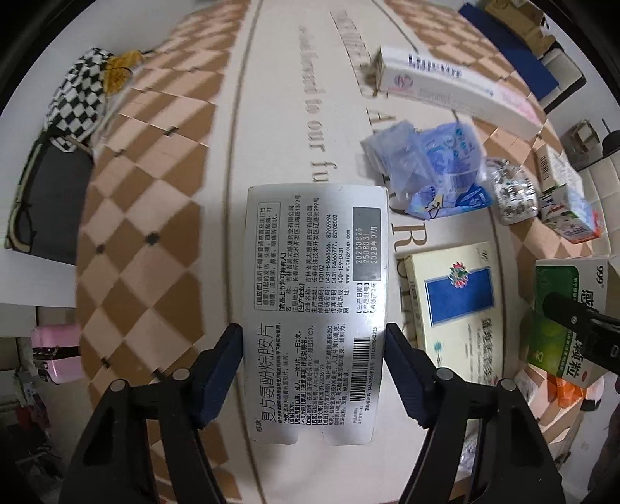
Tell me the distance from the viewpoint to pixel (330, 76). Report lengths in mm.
roughly 188 millimetres

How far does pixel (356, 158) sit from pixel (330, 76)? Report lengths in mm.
roughly 110 millimetres

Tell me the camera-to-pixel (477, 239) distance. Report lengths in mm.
roughly 159 millimetres

